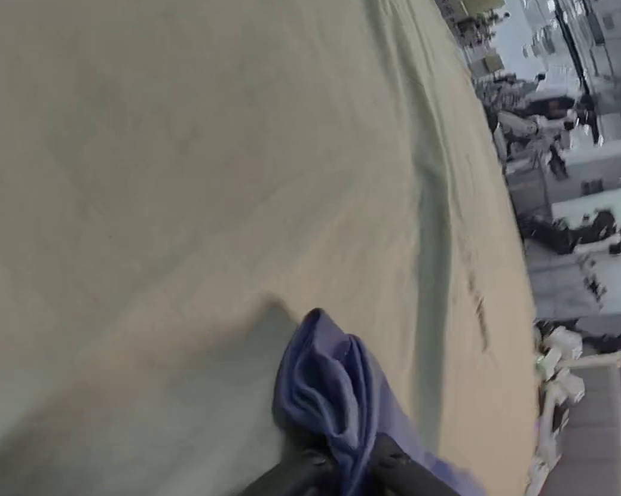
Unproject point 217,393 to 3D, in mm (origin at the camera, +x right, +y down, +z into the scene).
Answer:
(-24, 35, 78)

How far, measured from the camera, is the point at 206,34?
0.100 metres

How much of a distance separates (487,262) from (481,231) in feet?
0.132

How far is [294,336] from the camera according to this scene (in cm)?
9.9

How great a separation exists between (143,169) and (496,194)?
2.303ft

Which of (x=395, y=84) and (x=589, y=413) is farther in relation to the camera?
(x=589, y=413)

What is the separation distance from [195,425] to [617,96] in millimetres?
8363

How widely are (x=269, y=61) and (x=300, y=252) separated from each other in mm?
78

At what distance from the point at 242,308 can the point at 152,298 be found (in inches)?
1.06

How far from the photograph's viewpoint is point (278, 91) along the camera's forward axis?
125 millimetres

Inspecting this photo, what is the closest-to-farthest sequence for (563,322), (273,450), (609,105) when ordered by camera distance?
(273,450) → (563,322) → (609,105)

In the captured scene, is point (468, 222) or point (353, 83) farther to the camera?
point (468, 222)

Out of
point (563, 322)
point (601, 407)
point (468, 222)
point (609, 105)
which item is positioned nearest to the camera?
point (468, 222)

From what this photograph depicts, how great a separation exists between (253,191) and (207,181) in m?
0.017

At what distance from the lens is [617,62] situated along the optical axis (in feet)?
14.110

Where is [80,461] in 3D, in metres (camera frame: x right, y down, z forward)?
(-0.048, 0.039, 0.048)

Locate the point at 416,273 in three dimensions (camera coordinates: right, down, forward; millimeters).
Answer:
(61, 14, 188)

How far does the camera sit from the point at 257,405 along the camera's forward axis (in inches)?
3.38

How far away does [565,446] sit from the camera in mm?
838

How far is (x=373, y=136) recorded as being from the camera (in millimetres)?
183

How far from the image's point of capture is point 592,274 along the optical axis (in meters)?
2.151

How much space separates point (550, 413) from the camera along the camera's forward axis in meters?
0.766

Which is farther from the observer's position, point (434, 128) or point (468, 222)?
point (468, 222)
